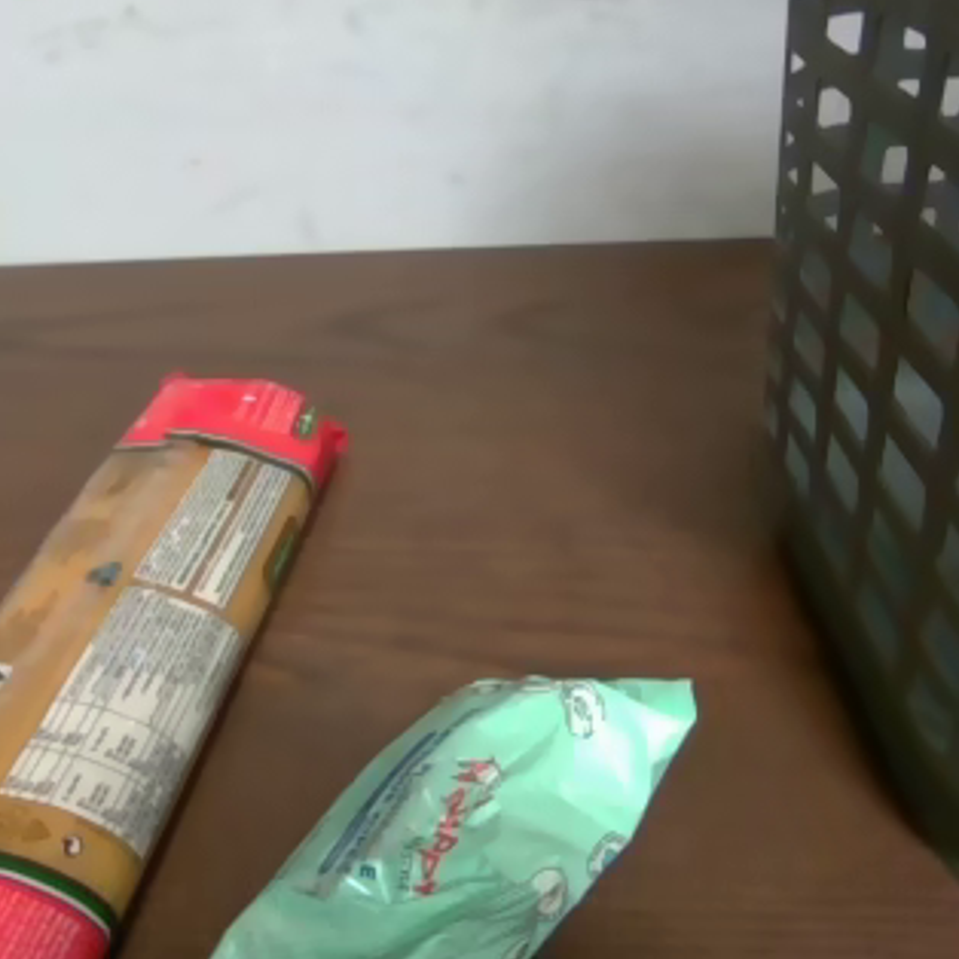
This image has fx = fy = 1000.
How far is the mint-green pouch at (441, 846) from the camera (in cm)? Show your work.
True size ~ 5.7 cm
Opposite edges: (358, 777), (550, 937)
Size in the image = sqrt((550 - 358)**2 + (937 - 777)**2) = 250 px
Depth = focal length * true size / size in the image = 1000 * 5.7 / 250 = 22.8 cm
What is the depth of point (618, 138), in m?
0.570
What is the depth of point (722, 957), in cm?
24.5
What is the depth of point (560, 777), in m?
0.242
